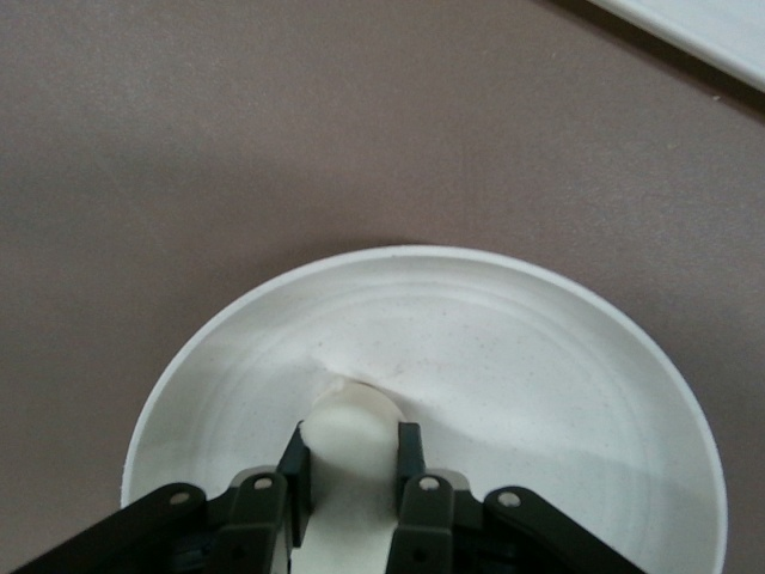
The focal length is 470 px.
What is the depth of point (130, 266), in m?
0.17
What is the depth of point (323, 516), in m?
0.14
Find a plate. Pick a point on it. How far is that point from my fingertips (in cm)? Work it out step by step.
Where the fingertips would meet: at (357, 467), depth ≈ 16.4 cm
Plate: at (534, 389), depth ≈ 16.2 cm
Forward = object depth - fingertip depth = 16.2 - 16.4 = -0.2 cm
Right of the fingertips ≈ 6.3 cm
Down from the fingertips ≈ -2.8 cm
Distance = √(forward² + right² + down²) = √((-0.2)² + 6.3² + (-2.8)²) = 6.9 cm
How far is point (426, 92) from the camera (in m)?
0.15
